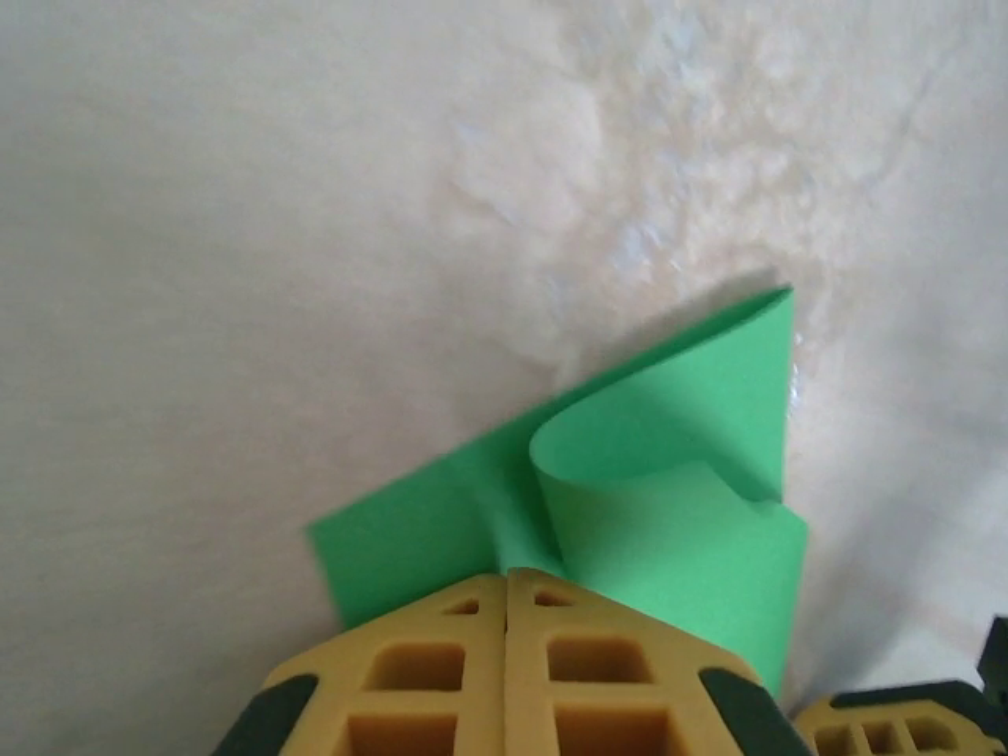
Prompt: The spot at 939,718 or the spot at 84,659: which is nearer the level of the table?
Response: the spot at 84,659

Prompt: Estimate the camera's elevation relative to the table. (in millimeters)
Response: 65 mm

